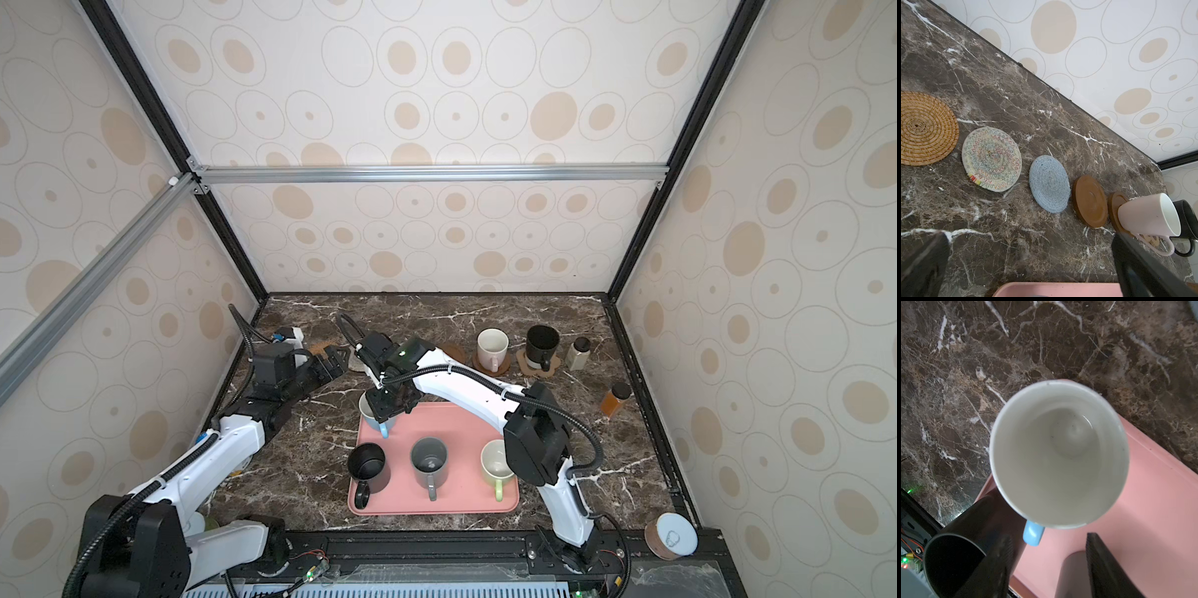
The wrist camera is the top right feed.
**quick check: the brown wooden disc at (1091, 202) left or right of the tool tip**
Right.

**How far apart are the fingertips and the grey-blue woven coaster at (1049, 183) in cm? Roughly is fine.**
24 centimeters.

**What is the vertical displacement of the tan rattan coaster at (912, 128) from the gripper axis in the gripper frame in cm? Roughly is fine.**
Up: 1 centimeter.

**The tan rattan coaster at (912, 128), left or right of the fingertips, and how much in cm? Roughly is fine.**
Left: 16 centimeters.

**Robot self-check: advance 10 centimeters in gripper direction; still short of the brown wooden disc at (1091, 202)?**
Yes.

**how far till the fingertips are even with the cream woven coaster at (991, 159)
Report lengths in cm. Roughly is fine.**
18 centimeters.

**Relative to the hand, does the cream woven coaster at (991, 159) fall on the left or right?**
Left.

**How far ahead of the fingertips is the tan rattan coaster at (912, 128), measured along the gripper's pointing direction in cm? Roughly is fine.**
16 centimeters.

